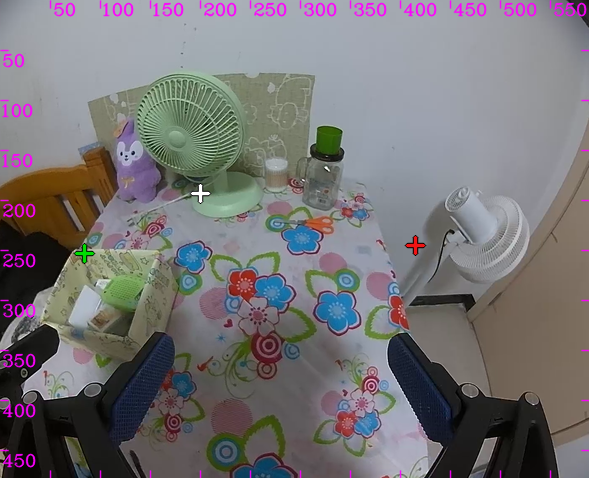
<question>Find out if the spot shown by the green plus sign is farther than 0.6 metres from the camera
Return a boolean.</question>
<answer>false</answer>
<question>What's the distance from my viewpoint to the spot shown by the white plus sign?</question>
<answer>approximately 0.583 metres</answer>
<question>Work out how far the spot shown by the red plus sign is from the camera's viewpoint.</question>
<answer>approximately 0.898 metres</answer>
